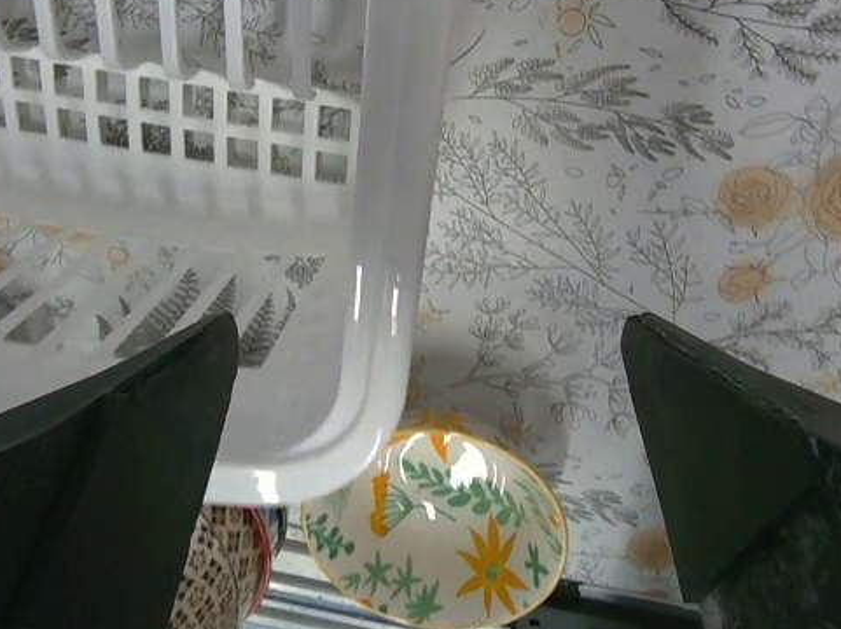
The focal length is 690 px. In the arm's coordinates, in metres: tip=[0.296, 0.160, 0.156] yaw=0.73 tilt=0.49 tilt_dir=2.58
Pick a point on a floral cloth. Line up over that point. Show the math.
Floral cloth: pixel (715, 128)
Spot straight below the gripper: (486, 135)
Error right in the picture ~ 0.093 m
Error up in the picture ~ 0.007 m
Picture right, in the arm's axes = (cos(yaw), sin(yaw)) = (cos(0.73), sin(0.73)) = (0.745, 0.667)
Picture up, in the arm's axes = (-sin(yaw), cos(yaw)) = (-0.667, 0.745)
Move = error right * picture right + error up * picture up = 0.093 * (0.745, 0.667) + 0.007 * (-0.667, 0.745) = (0.065, 0.067) m
New position = tip + move = (0.296, 0.160) + (0.065, 0.067) = (0.361, 0.227) m
Length of the move = sqrt(0.065**2 + 0.067**2) = 0.093 m
Lined up to begin with (within 0.02 m)? 0.093 >= 0.02, so no
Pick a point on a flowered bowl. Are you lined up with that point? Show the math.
Flowered bowl: pixel (444, 539)
Spot straight below the gripper: (486, 135)
Error right in the picture ~ -0.014 m
Error up in the picture ~ -0.212 m
Picture right, in the arm's axes = (cos(yaw), sin(yaw)) = (cos(0.73), sin(0.73)) = (0.745, 0.667)
Picture up, in the arm's axes = (-sin(yaw), cos(yaw)) = (-0.667, 0.745)
Move = error right * picture right + error up * picture up = -0.014 * (0.745, 0.667) + (-0.212) * (-0.667, 0.745) = (0.131, -0.167) m
New position = tip + move = (0.296, 0.160) + (0.131, -0.167) = (0.427, -0.007) m
Length of the move = sqrt(0.131**2 + (-0.167)**2) = 0.212 m
Lined up (within 0.02 m)? 0.212 >= 0.02, so no
